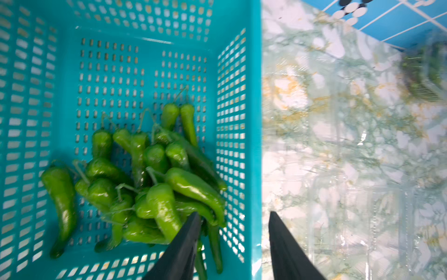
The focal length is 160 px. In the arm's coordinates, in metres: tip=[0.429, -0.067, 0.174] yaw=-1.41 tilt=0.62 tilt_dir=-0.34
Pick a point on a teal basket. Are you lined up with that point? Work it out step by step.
Teal basket: at (254, 121)
Going straight down, the gripper lands at: (205, 186)
Gap right in the picture ≈ 0.045 m
Gap up in the picture ≈ 0.066 m
Picture right, in the arm's axes = (cos(yaw), sin(yaw)) = (cos(-1.41), sin(-1.41)) = (0.160, -0.987)
Picture up, in the arm's axes = (-sin(yaw), cos(yaw)) = (0.987, 0.160)
Move = gap right · picture right + gap up · picture up = 0.045 · (0.160, -0.987) + 0.066 · (0.987, 0.160) = (0.072, -0.034) m
Goal = tip + move = (0.429, -0.067) + (0.072, -0.034) = (0.501, -0.101) m
Length of the move = √(0.072² + (-0.034)²) = 0.080 m
Lined up (within 0.02 m)? 0.080 ≥ 0.02, so no
